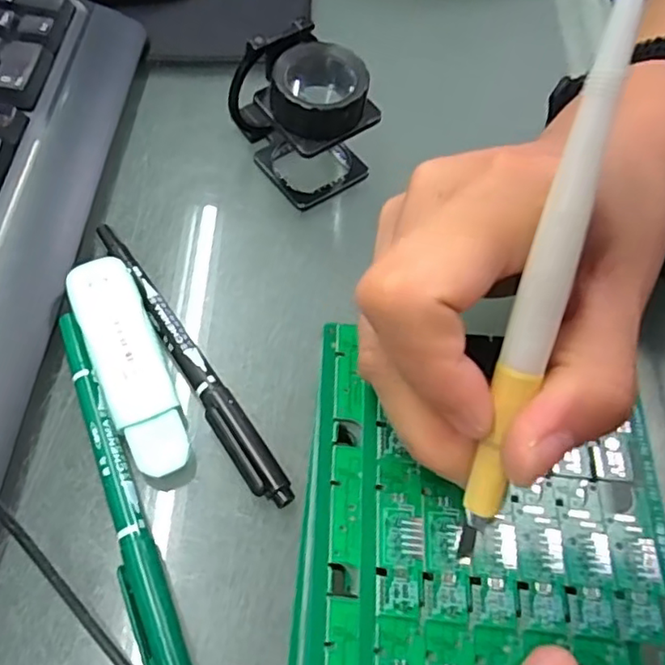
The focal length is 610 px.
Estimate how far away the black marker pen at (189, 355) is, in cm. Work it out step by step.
Opposite edges: (100, 226), (284, 507)
Real size across the line of sight: about 13.0 cm
Apparent size = sqrt((284 - 100)^2 + (507 - 226)^2) = 336 px
Depth = focal length * real size / apparent size = 610 * 13.0 / 336 = 23.6 cm
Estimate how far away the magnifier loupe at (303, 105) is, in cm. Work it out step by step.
Opposite edges: (258, 37), (344, 192)
Real size across the line of sight: about 7.7 cm
Apparent size = sqrt((344 - 258)^2 + (192 - 37)^2) = 177 px
Depth = focal length * real size / apparent size = 610 * 7.7 / 177 = 26.5 cm
